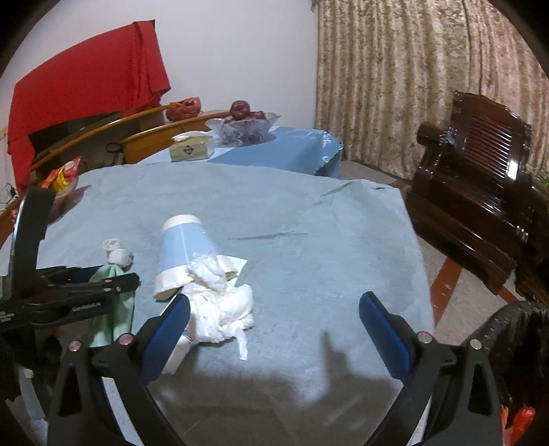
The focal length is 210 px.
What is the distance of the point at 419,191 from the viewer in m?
0.923

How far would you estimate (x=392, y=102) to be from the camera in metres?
1.431

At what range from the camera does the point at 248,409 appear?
10.5 cm

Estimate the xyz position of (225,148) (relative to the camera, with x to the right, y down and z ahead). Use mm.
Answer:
(-158, -276, 624)

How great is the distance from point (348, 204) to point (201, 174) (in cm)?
30.9

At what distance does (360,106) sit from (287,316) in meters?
2.208

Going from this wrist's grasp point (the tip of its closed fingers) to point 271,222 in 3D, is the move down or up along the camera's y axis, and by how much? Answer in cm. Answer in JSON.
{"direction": "up", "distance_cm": 5.2}

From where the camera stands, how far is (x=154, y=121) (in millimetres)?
1115

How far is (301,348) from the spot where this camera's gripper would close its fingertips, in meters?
0.055

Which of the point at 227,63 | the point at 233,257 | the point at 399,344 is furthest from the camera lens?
the point at 227,63

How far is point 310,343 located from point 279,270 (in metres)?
0.082

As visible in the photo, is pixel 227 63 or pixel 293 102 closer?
pixel 227 63

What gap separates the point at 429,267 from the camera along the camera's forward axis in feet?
2.690

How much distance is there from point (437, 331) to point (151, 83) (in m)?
1.877

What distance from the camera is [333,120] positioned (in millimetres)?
2042

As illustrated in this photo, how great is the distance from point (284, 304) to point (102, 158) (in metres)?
1.676

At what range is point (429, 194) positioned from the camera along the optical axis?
87.2 cm

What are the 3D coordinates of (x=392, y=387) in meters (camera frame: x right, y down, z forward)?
(0.083, 0.108, 0.102)

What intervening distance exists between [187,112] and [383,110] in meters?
1.689

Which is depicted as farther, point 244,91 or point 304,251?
point 244,91

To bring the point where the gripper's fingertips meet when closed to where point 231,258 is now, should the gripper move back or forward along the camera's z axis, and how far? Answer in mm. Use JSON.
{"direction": "forward", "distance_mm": 94}

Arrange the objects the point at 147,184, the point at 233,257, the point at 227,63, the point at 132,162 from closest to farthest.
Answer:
the point at 233,257
the point at 147,184
the point at 132,162
the point at 227,63

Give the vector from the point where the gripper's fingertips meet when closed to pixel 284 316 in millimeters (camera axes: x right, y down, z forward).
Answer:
(7, 32, 37)

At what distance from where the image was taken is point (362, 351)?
0.430 ft

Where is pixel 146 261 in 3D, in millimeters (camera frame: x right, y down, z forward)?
(-158, 34, 224)

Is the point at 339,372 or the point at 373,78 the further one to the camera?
the point at 373,78

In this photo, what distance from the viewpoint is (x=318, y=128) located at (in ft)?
7.359
